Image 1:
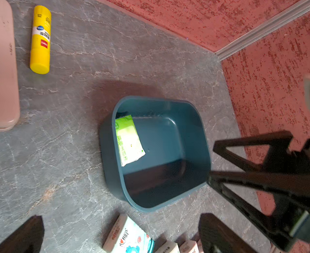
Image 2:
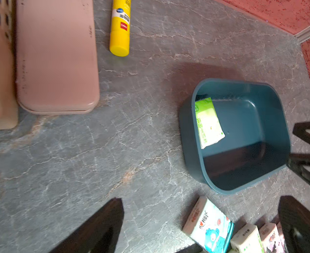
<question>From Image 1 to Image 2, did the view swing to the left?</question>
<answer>yes</answer>
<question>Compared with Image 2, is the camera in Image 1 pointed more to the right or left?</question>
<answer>right</answer>
